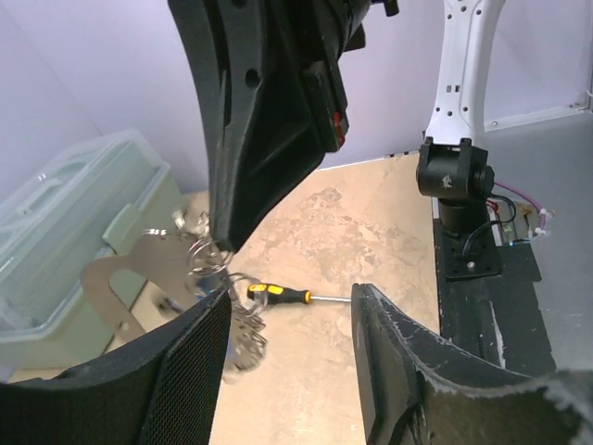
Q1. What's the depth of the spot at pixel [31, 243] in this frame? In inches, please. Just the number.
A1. 22.5

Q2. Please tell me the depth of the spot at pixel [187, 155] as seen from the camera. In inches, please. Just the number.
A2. 37.9

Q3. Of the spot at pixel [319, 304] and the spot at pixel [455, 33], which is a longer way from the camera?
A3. spot at pixel [319, 304]

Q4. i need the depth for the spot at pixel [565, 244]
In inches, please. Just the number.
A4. 19.3

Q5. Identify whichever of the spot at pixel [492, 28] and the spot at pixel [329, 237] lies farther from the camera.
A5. spot at pixel [329, 237]

